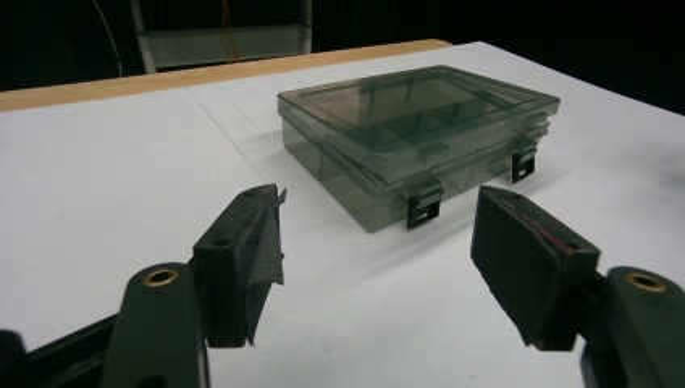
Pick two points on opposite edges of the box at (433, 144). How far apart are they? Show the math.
True size ≈ 20.6 cm
Endpoints: (305, 166), (548, 126)
Size in the image = sqrt((548 - 305)^2 + (166 - 126)^2) = 246 px
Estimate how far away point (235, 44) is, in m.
1.67
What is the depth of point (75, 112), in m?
0.32
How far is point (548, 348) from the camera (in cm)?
7.3
